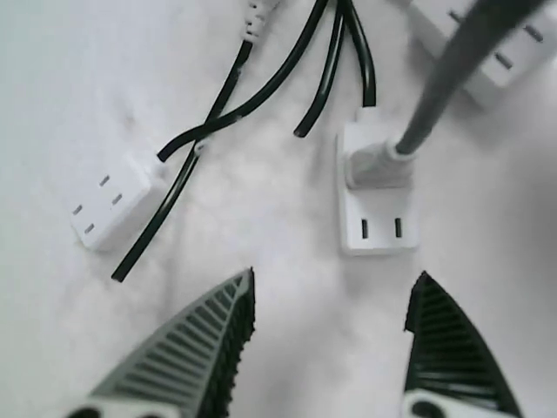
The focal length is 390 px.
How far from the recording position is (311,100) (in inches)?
6.72

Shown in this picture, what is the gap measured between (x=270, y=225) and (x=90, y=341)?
122 millimetres

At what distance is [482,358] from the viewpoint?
0.087 metres

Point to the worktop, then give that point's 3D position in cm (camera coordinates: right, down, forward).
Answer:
[286,349], at (0.3, 6.2, 17.3)

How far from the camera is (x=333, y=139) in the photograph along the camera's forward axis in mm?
167

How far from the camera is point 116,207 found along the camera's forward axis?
0.606 feet

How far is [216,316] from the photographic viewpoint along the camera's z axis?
10.3cm

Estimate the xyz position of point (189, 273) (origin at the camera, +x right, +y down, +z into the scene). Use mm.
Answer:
(-44, 31, 191)

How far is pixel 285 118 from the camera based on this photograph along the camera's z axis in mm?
175

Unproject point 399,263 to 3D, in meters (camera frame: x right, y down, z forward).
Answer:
(0.048, 0.022, 0.157)

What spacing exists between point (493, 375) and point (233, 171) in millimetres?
132

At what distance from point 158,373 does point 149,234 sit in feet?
0.322

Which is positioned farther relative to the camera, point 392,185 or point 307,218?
point 307,218

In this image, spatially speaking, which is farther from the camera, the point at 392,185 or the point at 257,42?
the point at 257,42

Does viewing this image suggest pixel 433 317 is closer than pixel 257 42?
Yes

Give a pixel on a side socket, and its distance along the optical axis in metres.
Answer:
[109, 204], 0.186 metres

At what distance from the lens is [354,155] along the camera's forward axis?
0.498 feet

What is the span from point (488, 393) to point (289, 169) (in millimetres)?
116

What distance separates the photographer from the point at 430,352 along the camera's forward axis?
90 millimetres
